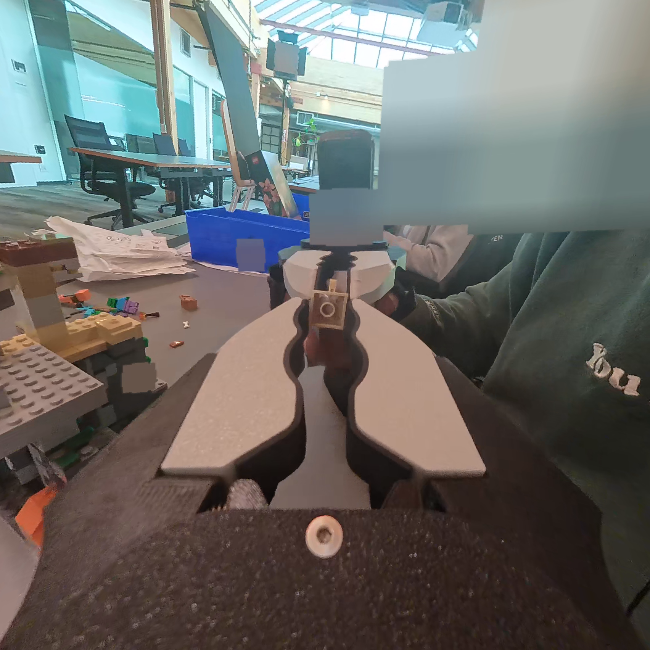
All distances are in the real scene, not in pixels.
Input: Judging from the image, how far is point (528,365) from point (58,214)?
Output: 471.9 cm
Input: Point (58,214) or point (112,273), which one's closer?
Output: Point (112,273)
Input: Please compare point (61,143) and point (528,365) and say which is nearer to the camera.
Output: Point (528,365)
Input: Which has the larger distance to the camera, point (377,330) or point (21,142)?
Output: Point (21,142)
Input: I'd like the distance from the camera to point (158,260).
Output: 60.1 cm
